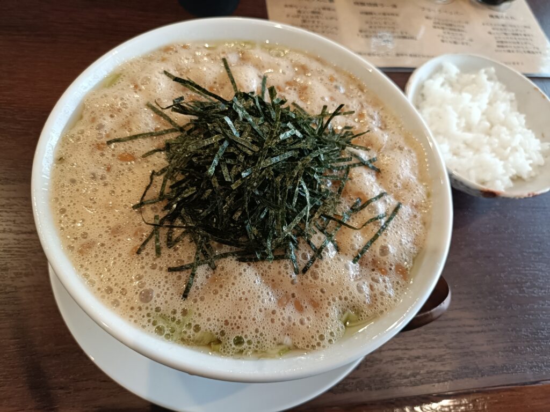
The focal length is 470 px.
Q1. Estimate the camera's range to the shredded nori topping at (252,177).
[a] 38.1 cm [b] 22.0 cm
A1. b

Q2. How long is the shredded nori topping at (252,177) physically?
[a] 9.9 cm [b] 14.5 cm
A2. b

